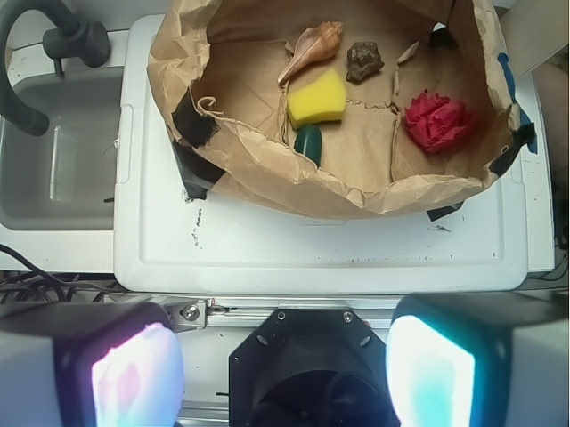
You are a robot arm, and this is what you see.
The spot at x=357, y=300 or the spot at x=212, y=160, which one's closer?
spot at x=212, y=160
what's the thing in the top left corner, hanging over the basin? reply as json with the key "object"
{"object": "faucet"}
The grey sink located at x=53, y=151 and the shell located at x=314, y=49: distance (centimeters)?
35.7
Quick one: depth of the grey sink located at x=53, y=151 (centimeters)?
37.7
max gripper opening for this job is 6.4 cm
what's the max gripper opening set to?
6.4 cm
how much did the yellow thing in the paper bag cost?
can't tell the price from a photo.
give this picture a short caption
small objects in an open paper bag by a sink
